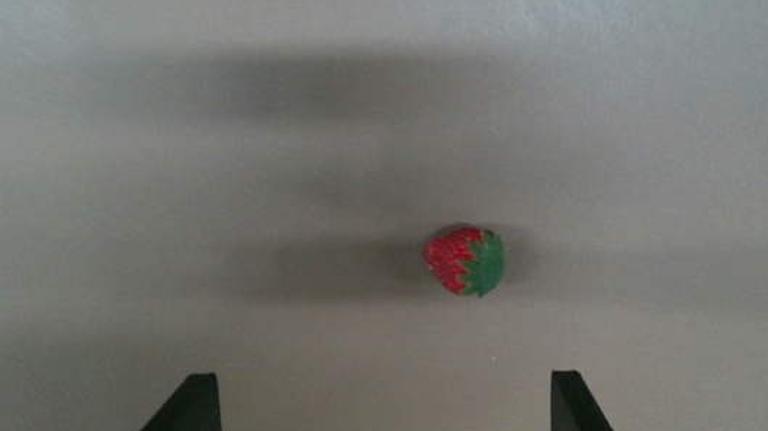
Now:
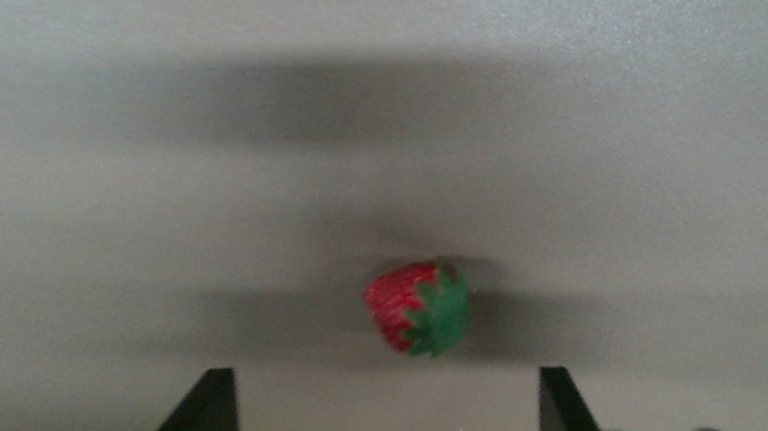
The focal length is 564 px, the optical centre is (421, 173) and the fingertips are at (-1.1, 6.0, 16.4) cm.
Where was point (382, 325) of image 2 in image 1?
[440, 273]
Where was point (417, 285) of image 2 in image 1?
[469, 243]
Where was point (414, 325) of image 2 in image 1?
[467, 272]
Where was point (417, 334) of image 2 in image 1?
[469, 279]
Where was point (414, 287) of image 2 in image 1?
[466, 244]
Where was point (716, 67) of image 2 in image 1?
[715, 60]
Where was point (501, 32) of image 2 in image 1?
[513, 28]
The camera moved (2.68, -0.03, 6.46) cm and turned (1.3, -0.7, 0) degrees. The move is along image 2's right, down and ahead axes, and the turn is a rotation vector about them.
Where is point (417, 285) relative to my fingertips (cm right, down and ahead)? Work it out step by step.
In image 1: (469, 243)
Lens distortion: small
With the camera's turn undone = (469, 243) rotated by (-1.3, 0.7, 0) degrees = (476, 256)
Disparity in x = 476 - 417 = 59 px
Pixels from centre = 476 - 421 = 55 px
Depth = (focal length * move right - pixels from centre * move ahead) / disparity = (564 * 2.68 - 55 * 6.46) / 59 = (1511.52 - 355.3) / 59 = 1156.22 / 59 = 19.6 cm
Right of the camera = (x - centre x) * depth / focal length = (417 - 421) * 19.6 / 564 = -0.1 cm
Down from the camera = (y - centre y) * depth / focal length = (285 - 173) * 19.6 / 564 = 3.9 cm
From the fingertips = (right, down, depth) - fingertips = (-0.1, 3.9, 19.6) - (-1.1, 6.0, 16.4) = (1.0, -2.1, 3.2) cm
Between the fingers? no
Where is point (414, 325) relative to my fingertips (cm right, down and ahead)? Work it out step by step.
In image 1: (467, 272)
Lens distortion: small
With the camera's turn undone = (467, 272) rotated by (-1.3, 0.7, 0) degrees = (474, 285)
Disparity in x = 474 - 414 = 60 px
Pixels from centre = 474 - 421 = 53 px
Depth = (focal length * move right - pixels from centre * move ahead) / disparity = (564 * 2.68 - 53 * 6.46) / 60 = (1511.52 - 342.38) / 60 = 1169.14 / 60 = 19.5 cm
Right of the camera = (x - centre x) * depth / focal length = (414 - 421) * 19.5 / 564 = -0.2 cm
Down from the camera = (y - centre y) * depth / focal length = (325 - 173) * 19.5 / 564 = 5.3 cm
From the fingertips = (right, down, depth) - fingertips = (-0.2, 5.3, 19.5) - (-1.1, 6.0, 16.4) = (0.9, -0.7, 3.1) cm
Between the fingers? no
